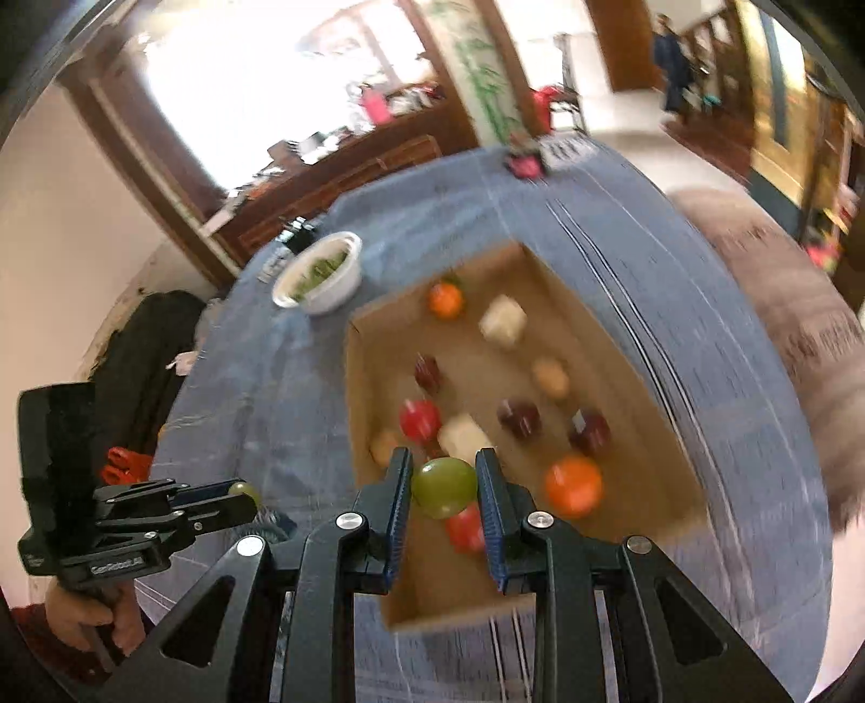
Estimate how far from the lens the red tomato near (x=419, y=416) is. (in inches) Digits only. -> 10.0
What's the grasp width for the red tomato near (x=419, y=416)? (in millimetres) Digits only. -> 33
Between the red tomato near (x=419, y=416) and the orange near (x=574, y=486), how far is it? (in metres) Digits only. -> 0.128
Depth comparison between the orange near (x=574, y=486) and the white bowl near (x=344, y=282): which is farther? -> white bowl
